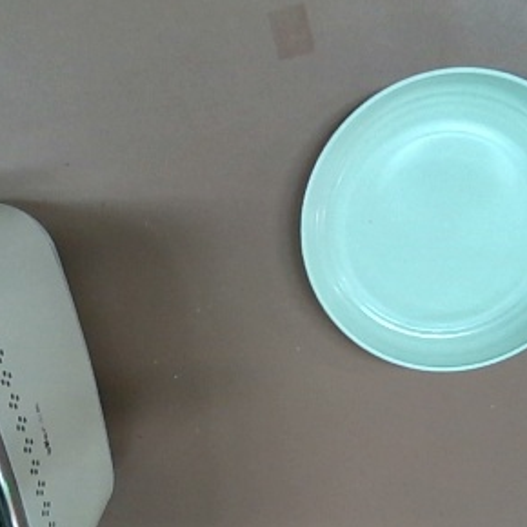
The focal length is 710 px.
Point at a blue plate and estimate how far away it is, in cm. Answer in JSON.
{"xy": [453, 208], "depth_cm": 47.6}
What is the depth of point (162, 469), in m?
0.552
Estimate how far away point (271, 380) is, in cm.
52.6
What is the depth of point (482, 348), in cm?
49.6
